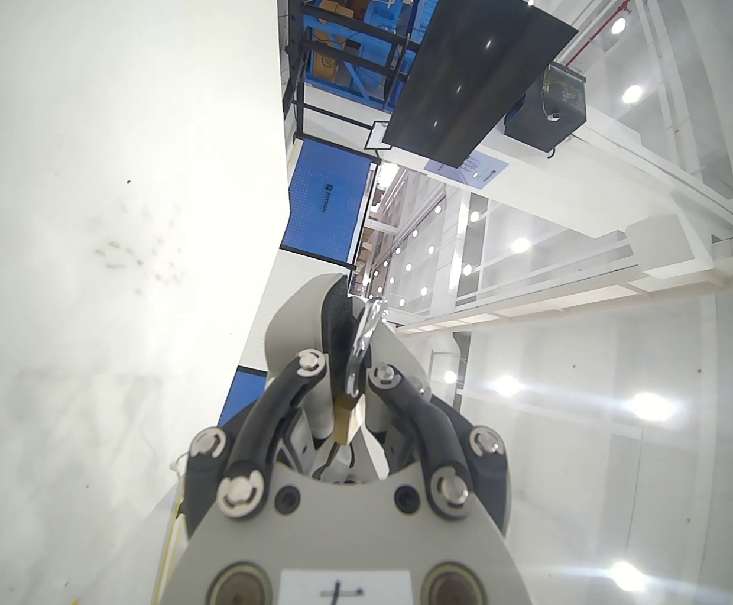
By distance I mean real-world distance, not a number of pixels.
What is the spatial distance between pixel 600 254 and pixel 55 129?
741.4cm

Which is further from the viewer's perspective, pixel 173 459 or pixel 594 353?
pixel 594 353

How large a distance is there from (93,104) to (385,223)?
351.36 inches

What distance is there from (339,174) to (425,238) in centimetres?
572.5

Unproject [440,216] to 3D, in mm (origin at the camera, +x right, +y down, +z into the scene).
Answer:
(2172, -2547, 8429)

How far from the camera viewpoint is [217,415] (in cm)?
60.6

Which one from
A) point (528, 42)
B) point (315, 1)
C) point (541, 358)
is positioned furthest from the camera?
point (541, 358)

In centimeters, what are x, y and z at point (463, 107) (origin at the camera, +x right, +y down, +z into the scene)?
(76.5, -153.2, 220.0)

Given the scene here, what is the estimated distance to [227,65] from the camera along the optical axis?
207 millimetres

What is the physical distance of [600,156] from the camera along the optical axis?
347.0 centimetres

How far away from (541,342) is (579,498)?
331.7cm

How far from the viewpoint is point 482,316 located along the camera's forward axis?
7.96 meters

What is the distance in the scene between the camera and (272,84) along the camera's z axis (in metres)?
0.33

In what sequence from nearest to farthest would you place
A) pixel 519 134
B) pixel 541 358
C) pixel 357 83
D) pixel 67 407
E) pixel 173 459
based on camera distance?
1. pixel 67 407
2. pixel 173 459
3. pixel 357 83
4. pixel 519 134
5. pixel 541 358

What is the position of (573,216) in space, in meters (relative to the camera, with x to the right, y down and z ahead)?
(3.006, -1.251, 4.101)

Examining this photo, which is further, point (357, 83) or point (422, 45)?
point (357, 83)

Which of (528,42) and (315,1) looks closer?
(528,42)

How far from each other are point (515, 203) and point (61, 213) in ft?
15.70

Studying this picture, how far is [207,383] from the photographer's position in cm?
44.6

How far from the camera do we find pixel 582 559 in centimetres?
446.3

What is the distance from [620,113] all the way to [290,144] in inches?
203.93

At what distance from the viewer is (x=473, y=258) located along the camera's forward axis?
7.87 metres

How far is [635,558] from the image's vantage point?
379.5 centimetres
